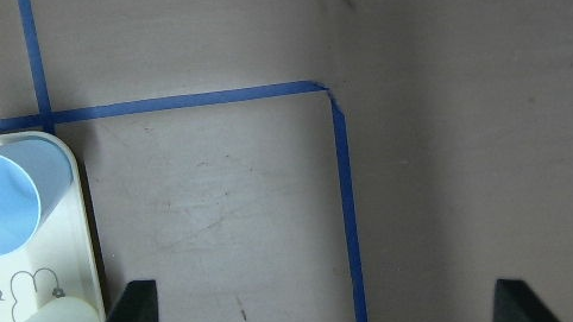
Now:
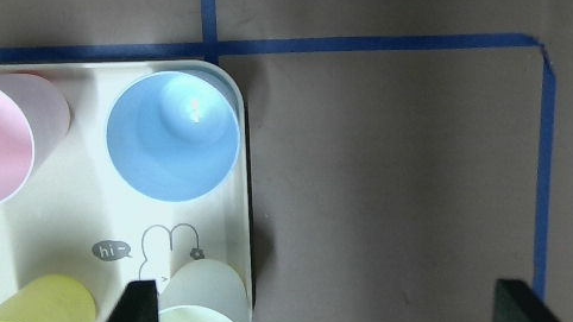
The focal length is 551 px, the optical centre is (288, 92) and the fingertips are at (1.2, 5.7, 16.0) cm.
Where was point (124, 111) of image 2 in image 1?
out of view
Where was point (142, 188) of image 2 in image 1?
out of view
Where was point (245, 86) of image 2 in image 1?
[80, 147]
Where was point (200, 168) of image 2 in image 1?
[31, 223]
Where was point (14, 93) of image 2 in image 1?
out of view
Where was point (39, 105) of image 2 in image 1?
out of view
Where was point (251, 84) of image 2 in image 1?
[85, 146]
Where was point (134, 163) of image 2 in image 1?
out of view
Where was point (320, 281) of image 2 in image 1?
[167, 307]
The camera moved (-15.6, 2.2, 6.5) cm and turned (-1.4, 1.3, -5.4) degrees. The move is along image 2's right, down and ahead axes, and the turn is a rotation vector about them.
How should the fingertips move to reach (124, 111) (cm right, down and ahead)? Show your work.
Match in image 1: out of view, so can't triangulate
Depth ≈ 32.7 cm
Right of the camera = (x - centre x) × depth / focal length = (124 - 288) × 32.7 / 551 = -9.7 cm
Down from the camera = (y - centre y) × depth / focal length = (111 - 92) × 32.7 / 551 = 1.1 cm
From the fingertips = (right, down, depth) - fingertips = (-9.7, 1.1, 32.7) - (1.2, 5.7, 16.0) = (-10.9, -4.6, 16.7) cm
Would the fingertips close on that exact spot? no
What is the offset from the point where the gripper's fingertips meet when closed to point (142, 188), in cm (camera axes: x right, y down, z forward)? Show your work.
Match in image 1: out of view, so can't triangulate
Depth ≈ 32.1 cm
Right of the camera = (x - centre x) × depth / focal length = (142 - 288) × 32.1 / 551 = -8.5 cm
Down from the camera = (y - centre y) × depth / focal length = (188 - 92) × 32.1 / 551 = 5.6 cm
From the fingertips = (right, down, depth) - fingertips = (-8.5, 5.6, 32.1) - (1.2, 5.7, 16.0) = (-9.7, -0.1, 16.1) cm
Would the fingertips close on that exact spot? no
